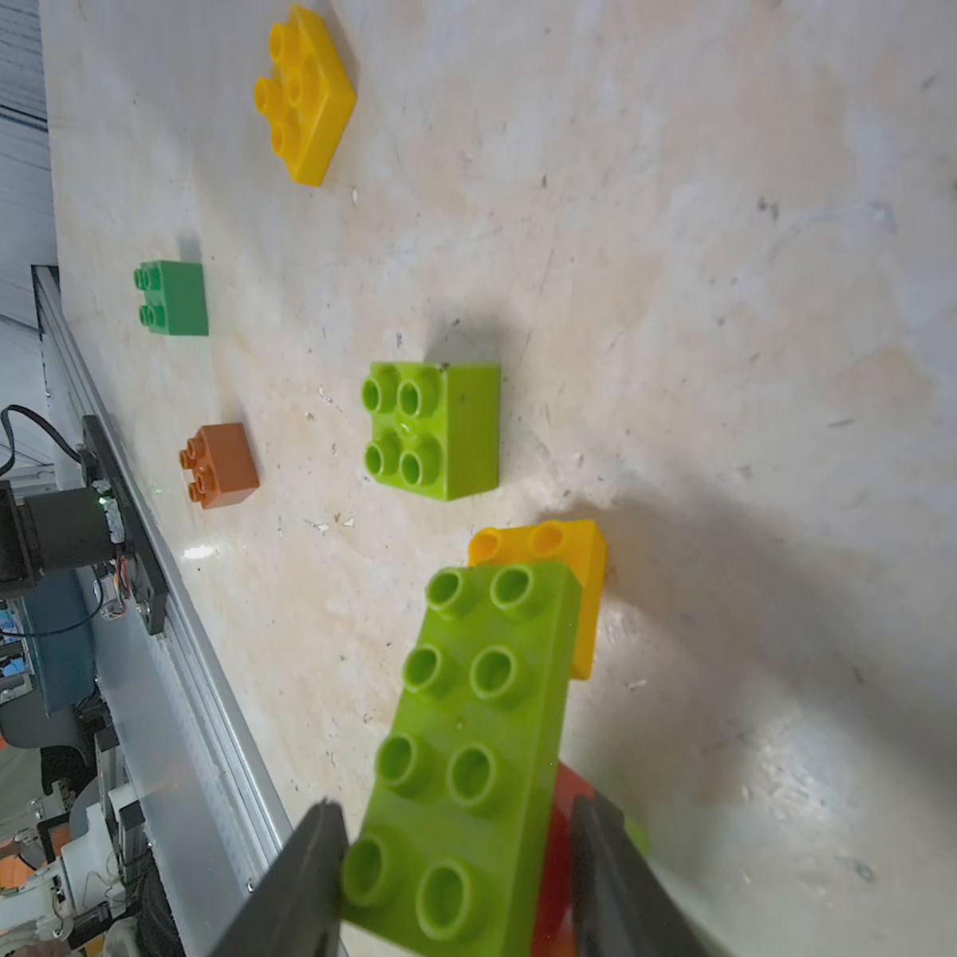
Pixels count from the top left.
- For a straight-on approach to the long lime brick seen at (x=476, y=746), what lateral and vertical repositioning does the gripper need first?
- Right 0.1 inches; up 0.7 inches.
- How much distance separates the camera from the long lime brick seen at (x=476, y=746)?
- Roughly 3.4 inches.
